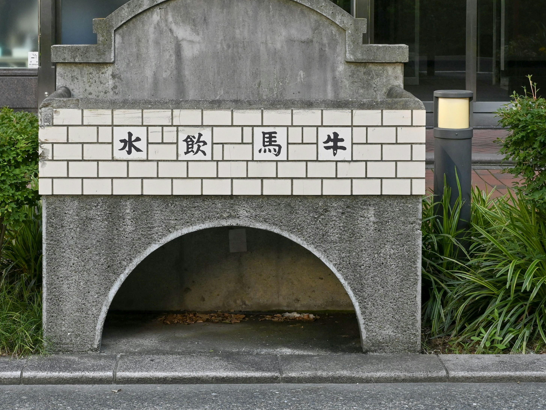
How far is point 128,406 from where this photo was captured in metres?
4.47

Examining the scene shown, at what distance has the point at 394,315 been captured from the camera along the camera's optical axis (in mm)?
5134

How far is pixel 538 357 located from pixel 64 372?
257cm

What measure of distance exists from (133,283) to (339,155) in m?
1.87

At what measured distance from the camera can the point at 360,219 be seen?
16.6 feet

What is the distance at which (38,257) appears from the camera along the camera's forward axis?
581cm

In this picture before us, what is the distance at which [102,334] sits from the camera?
18.0 ft

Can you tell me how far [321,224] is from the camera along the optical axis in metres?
5.04

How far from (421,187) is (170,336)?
5.80 ft

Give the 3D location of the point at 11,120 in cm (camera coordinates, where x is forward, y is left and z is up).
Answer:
(542, 156, 51)

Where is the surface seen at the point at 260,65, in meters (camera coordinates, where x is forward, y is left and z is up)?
(6.04, 0.08, 0.92)

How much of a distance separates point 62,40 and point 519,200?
28.0ft

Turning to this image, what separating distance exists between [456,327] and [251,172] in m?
1.56

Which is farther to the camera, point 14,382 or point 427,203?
point 427,203

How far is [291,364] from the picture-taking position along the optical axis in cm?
495

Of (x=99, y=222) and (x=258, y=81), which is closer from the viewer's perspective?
(x=99, y=222)

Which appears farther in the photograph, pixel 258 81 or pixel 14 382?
pixel 258 81

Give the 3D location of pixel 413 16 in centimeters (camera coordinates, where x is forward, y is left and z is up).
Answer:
(1305, -200, 267)

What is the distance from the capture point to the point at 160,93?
19.6 ft

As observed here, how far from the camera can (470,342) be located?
17.4ft

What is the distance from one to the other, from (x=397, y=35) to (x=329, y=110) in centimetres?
846
